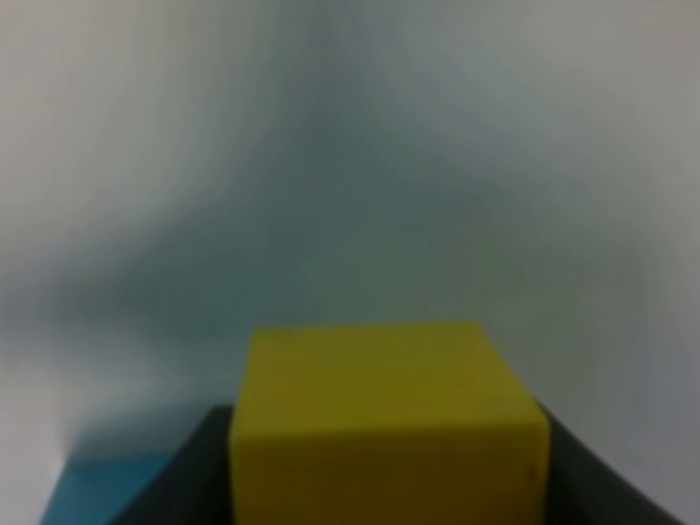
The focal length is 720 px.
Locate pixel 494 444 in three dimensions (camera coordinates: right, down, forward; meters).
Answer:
(0.021, 0.026, 0.104)

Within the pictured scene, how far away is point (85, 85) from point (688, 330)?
0.477 feet

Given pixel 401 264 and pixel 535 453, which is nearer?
pixel 535 453

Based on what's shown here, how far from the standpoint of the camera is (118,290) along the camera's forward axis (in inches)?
6.04

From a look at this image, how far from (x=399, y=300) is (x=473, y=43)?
0.058m

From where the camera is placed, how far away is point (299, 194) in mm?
154

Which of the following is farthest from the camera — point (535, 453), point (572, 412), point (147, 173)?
point (572, 412)

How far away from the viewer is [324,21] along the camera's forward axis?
14.8 cm

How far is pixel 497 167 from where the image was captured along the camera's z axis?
159 millimetres

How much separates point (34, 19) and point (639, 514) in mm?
136

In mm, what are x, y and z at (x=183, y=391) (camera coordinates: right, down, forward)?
(-37, 29, 160)

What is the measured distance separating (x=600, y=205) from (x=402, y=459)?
89mm

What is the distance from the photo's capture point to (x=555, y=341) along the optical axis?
0.169 metres

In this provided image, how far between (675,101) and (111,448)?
13.6 centimetres

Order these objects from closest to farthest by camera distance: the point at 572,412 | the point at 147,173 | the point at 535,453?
1. the point at 535,453
2. the point at 147,173
3. the point at 572,412

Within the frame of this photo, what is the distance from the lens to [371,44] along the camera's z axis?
0.492 ft

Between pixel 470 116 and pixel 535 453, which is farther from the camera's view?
pixel 470 116

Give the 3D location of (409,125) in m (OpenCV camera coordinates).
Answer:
(0.013, -0.029, 0.154)

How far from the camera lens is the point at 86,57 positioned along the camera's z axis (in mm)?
143

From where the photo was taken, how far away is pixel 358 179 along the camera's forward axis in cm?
15.5

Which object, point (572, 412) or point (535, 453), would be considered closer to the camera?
point (535, 453)

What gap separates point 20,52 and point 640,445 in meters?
0.131

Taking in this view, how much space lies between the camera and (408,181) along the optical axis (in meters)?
0.157
